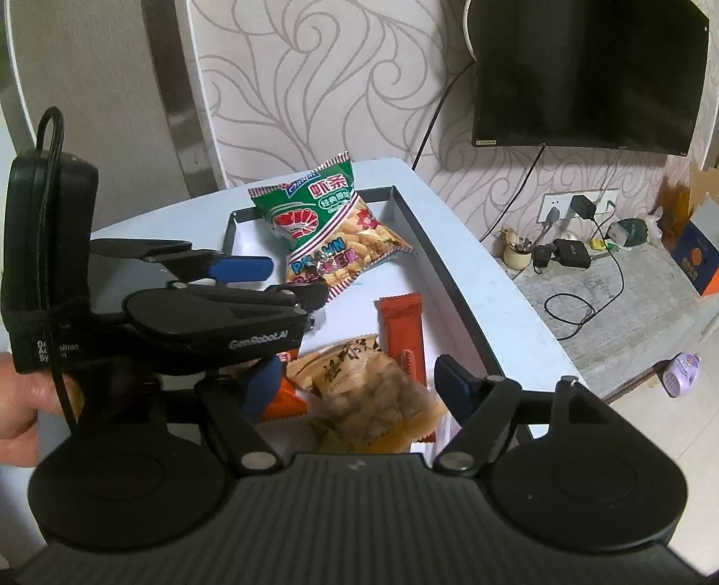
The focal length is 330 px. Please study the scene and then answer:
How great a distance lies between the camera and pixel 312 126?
0.54 m

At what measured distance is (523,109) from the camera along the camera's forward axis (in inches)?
19.72

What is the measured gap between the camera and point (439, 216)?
0.36 m

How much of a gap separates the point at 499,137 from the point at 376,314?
0.47 m

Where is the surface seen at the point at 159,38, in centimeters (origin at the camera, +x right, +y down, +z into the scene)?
(-28.4, -35.1, 31.8)

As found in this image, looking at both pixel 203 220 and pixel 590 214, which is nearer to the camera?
pixel 203 220

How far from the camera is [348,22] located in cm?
42.2

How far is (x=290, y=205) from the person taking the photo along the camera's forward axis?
27.5 centimetres

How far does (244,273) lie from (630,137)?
911mm

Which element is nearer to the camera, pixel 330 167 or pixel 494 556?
pixel 494 556

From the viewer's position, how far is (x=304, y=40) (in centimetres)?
43.0

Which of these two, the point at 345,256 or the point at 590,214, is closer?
the point at 345,256

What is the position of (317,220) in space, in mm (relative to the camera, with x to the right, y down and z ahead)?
(-33, -51, 264)

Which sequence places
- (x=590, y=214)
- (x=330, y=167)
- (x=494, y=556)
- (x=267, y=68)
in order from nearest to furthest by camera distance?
(x=494, y=556) < (x=330, y=167) < (x=267, y=68) < (x=590, y=214)

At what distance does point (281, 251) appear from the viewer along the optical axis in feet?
1.07

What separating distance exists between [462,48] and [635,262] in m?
0.84

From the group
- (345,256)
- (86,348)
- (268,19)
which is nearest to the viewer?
(86,348)

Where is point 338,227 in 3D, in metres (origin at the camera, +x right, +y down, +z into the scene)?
(-0.016, -0.045, 0.264)

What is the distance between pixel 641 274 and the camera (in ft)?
2.49

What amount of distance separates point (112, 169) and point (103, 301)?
49.5 cm

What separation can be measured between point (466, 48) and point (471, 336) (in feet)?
1.80

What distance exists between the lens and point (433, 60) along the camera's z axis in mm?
490

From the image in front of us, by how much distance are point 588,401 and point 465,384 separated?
4.3cm
